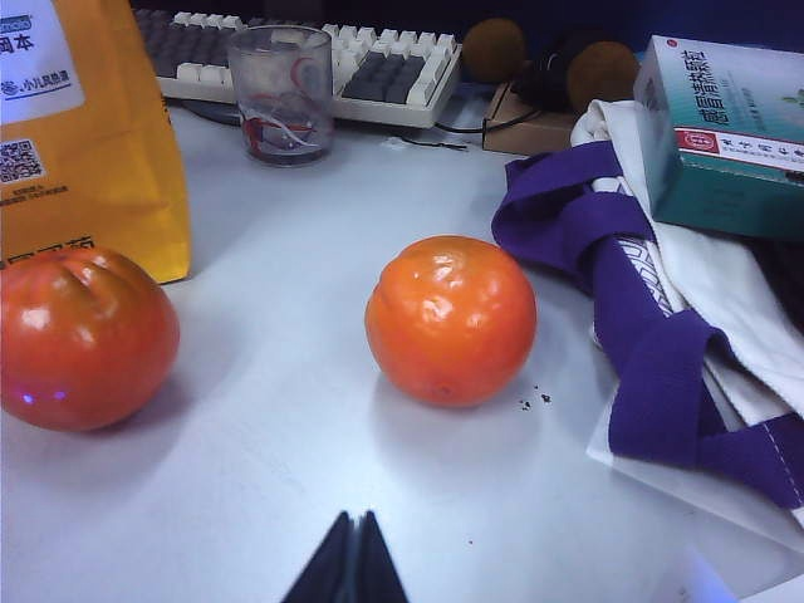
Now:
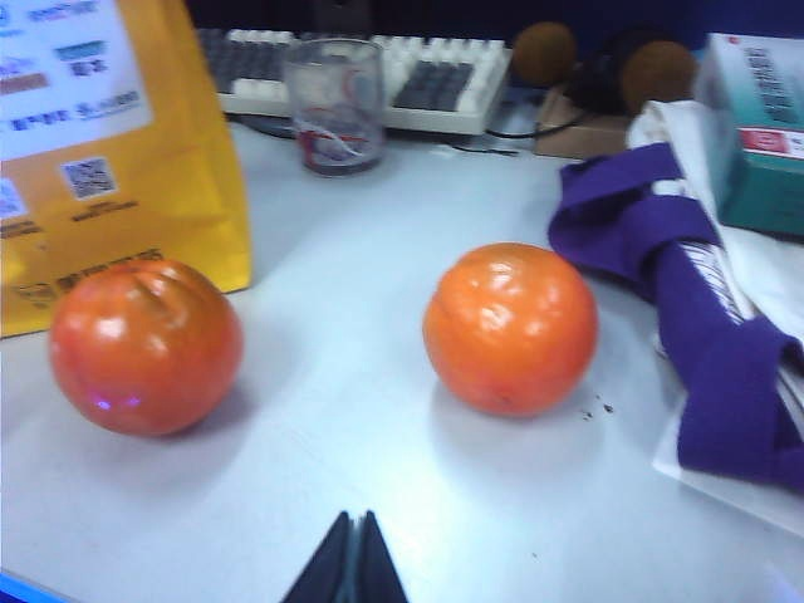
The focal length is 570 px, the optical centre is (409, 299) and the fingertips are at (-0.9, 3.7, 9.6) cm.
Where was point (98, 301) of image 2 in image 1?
[21, 291]
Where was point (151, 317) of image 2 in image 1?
[78, 307]
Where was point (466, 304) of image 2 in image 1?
[409, 296]
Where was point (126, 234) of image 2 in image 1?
[55, 220]
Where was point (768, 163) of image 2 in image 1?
[700, 163]
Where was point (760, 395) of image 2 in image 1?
[688, 384]
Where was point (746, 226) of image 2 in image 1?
[679, 223]
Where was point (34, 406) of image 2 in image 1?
out of view
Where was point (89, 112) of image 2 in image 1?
[14, 91]
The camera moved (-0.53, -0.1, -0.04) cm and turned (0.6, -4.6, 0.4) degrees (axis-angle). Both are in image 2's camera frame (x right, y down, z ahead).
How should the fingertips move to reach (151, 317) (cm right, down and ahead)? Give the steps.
Match in image 1: (78, 307)
Lens distortion: small
With the camera's turn undone = (78, 307) rotated by (-0.6, 4.6, -0.4) degrees = (137, 315)
Parallax in x = 137 − 151 = -14 px
Pixels from centre = 137 − 409 = -272 px
Depth = (focal length × move right − pixels from centre × move ahead) ÷ parallax = (570 × (-0.53) − (-272) × (-0.04)) ÷ (-14) = (-302.1 − 10.88) ÷ (-14) = -312.98 ÷ (-14) = 22.4 cm
Right of the camera = (x − centre x) × depth ÷ focal length = (151 − 409) × 22.4 ÷ 570 = -10.1 cm
Down from the camera = (y − centre y) × depth ÷ focal length = (317 − 299) × 22.4 ÷ 570 = 0.7 cm
From the fingertips = (right, down, depth) − fingertips = (-10.1, 0.7, 22.4) − (-0.9, 3.7, 9.6) = (-9.2, -3.0, 12.8) cm
Is that point where the fingertips would close? no
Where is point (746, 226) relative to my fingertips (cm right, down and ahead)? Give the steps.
Match in image 1: (679, 223)
Lens distortion: small
With the camera's turn undone = (679, 223) rotated by (-0.6, 4.6, -0.4) degrees = (736, 224)
Parallax in x = 736 − 746 = -10 px
Pixels from centre = 736 − 409 = 327 px
Depth = (focal length × move right − pixels from centre × move ahead) ÷ parallax = (570 × (-0.53) − 327 × (-0.04)) ÷ (-10) = (-302.1 − (-13.08)) ÷ (-10) = -289.02 ÷ (-10) = 28.9 cm
Right of the camera = (x − centre x) × depth ÷ focal length = (746 − 409) × 28.9 ÷ 570 = 17.1 cm
Down from the camera = (y − centre y) × depth ÷ focal length = (226 − 299) × 28.9 ÷ 570 = -3.7 cm
From the fingertips = (right, down, depth) − fingertips = (17.1, -3.7, 28.9) − (-0.9, 3.7, 9.6) = (18.0, -7.4, 19.3) cm
Is that point where the fingertips would close? no
